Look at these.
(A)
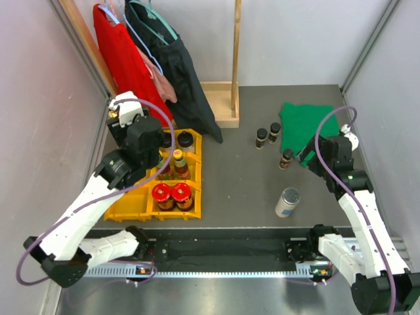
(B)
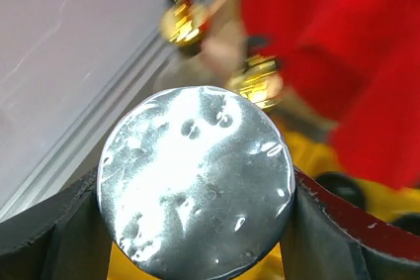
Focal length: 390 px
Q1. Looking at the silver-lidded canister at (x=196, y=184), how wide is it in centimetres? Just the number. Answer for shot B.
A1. 5.5

